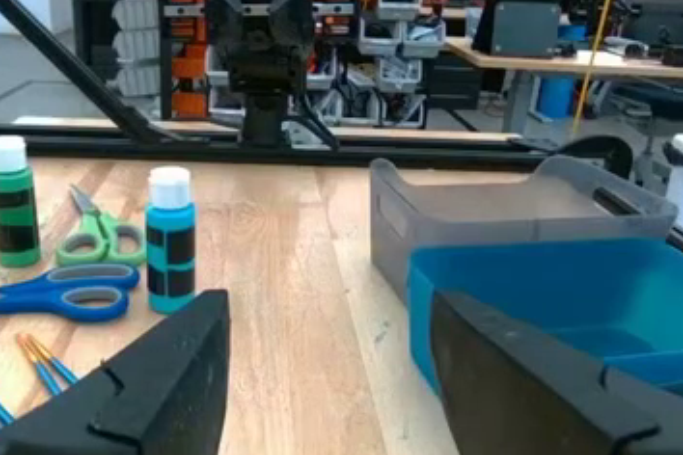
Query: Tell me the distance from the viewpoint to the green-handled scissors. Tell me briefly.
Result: Approximately 53 centimetres.
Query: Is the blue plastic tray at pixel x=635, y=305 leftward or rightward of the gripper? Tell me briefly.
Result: Going by the photo, right.
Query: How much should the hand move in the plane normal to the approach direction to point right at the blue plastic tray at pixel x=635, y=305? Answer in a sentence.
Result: It's 24 centimetres right and 16 centimetres down in the gripper's frame.
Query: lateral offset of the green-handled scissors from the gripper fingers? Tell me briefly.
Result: From here, 16 centimetres left.
